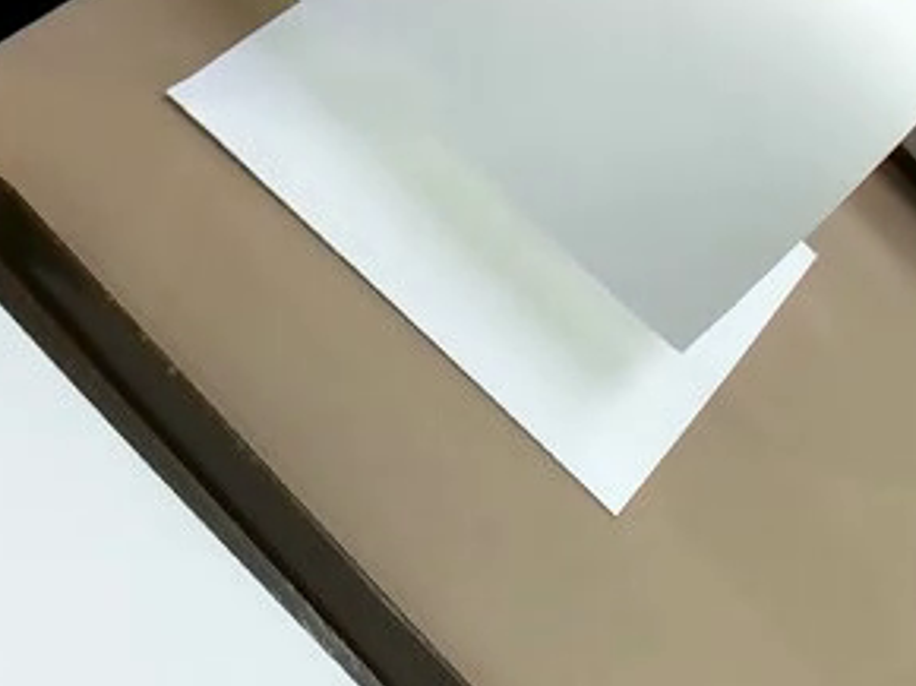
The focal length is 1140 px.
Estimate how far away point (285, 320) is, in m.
0.513
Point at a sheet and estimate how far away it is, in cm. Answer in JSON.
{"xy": [317, 115], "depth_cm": 55.6}
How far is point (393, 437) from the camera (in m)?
0.504
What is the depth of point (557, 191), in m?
0.472
